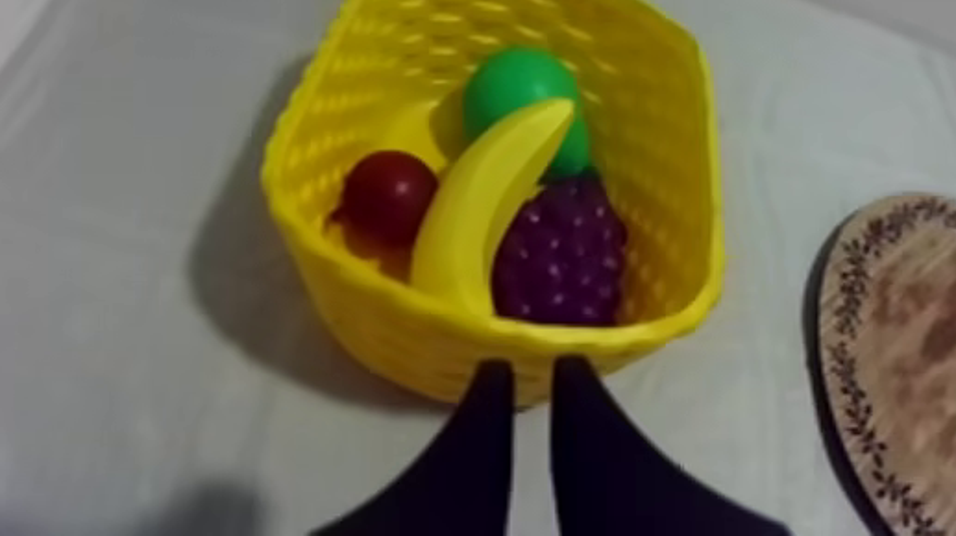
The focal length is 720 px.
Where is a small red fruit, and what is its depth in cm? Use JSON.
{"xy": [389, 193], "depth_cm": 34.6}
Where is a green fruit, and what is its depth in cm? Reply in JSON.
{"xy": [516, 91], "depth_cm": 38.0}
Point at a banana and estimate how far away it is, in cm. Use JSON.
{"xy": [485, 202], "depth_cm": 33.1}
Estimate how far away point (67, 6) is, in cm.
46.7
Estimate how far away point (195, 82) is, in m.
0.43
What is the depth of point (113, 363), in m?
0.31
